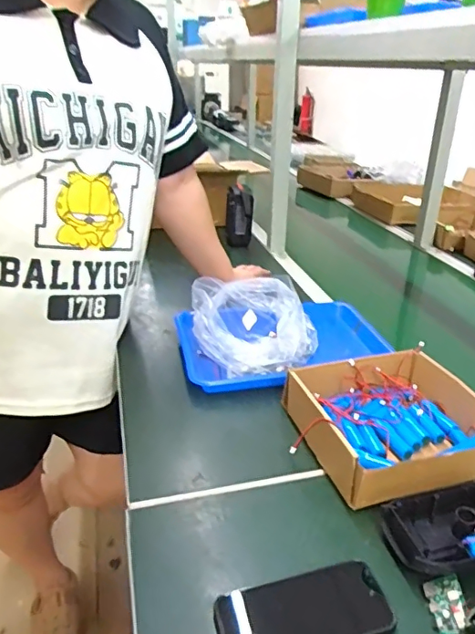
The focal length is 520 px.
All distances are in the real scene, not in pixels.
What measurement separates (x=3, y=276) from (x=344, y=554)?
0.58 meters

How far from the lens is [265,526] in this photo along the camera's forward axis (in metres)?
0.53

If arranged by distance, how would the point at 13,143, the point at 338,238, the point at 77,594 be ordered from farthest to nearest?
the point at 338,238 → the point at 77,594 → the point at 13,143

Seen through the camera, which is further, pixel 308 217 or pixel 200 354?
pixel 308 217

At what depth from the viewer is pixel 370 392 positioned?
2.365ft

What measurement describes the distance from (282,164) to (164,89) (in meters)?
0.47

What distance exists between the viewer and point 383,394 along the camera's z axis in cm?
70.7

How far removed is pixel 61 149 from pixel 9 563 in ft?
3.38

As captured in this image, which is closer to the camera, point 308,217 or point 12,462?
point 12,462

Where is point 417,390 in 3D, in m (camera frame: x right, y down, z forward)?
(0.256, 0.105, 0.718)

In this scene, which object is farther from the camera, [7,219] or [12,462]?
[12,462]

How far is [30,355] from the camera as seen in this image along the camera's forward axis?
78.5 cm

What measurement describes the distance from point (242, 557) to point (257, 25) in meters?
1.55

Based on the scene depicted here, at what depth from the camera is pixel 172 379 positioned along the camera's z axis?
80.3 centimetres

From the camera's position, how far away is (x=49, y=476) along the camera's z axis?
1413 mm

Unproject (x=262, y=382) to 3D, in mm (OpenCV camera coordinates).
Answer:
(37, 96, 750)

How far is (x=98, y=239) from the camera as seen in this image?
0.79m

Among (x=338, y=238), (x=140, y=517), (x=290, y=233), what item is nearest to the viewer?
(x=140, y=517)

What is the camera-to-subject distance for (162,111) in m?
0.86

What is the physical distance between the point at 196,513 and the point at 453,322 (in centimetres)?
114.4

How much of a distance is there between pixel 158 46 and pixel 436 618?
897mm

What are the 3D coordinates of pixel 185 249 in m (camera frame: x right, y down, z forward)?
(-0.101, -0.133, 1.074)

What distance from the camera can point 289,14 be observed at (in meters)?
1.17
